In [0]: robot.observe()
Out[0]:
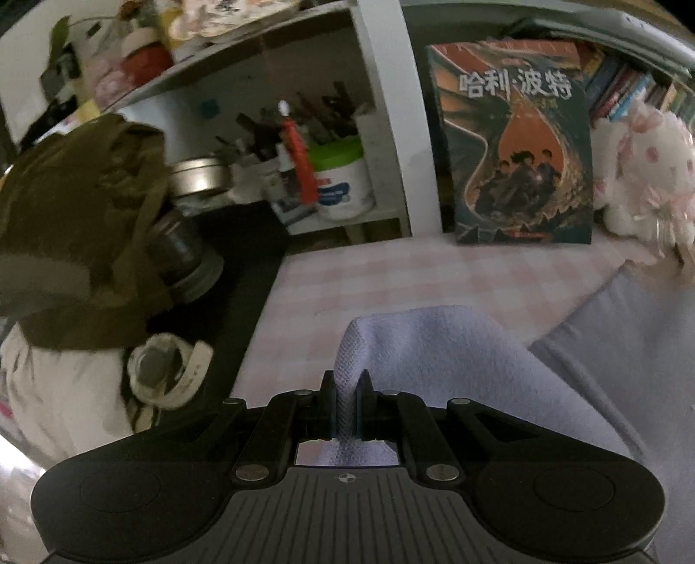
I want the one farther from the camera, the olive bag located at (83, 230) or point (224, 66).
point (224, 66)
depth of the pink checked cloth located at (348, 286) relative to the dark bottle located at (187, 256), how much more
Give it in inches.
~2.2 inches
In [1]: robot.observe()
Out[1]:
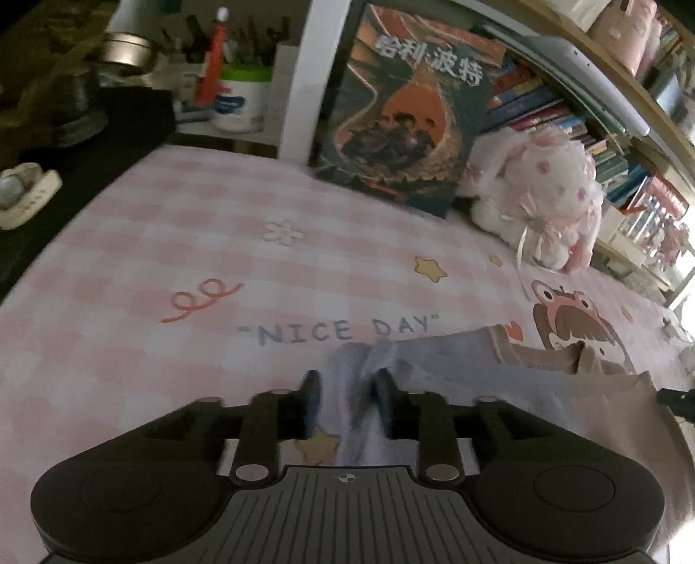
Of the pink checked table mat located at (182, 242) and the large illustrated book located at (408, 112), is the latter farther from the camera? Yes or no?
yes
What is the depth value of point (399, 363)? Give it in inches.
~8.0 inches
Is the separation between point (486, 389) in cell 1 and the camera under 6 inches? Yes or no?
no
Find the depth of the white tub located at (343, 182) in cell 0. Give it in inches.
~16.2 inches
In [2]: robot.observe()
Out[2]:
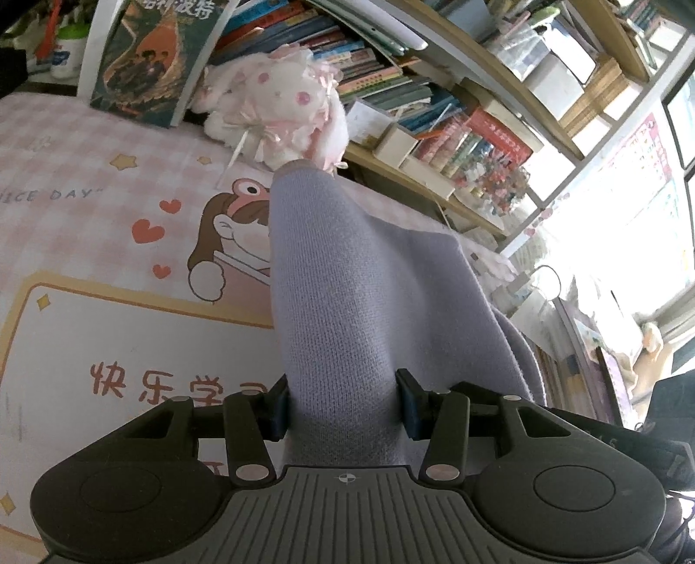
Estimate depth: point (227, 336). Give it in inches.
~9.3 inches
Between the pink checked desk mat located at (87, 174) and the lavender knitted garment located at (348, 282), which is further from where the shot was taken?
the pink checked desk mat
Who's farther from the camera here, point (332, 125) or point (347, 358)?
point (332, 125)
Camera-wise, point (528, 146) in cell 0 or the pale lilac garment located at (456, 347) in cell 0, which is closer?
the pale lilac garment located at (456, 347) in cell 0
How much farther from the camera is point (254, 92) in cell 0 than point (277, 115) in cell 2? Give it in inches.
5.8 inches
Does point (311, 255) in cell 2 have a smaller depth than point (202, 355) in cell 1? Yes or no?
yes
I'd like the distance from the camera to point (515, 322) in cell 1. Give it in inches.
~11.1 inches
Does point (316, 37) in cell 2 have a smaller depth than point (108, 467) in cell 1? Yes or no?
no
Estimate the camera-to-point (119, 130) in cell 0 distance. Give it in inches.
~10.5 inches
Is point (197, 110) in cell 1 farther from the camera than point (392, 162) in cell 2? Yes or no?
no
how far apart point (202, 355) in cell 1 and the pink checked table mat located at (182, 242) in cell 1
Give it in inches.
~4.3 inches
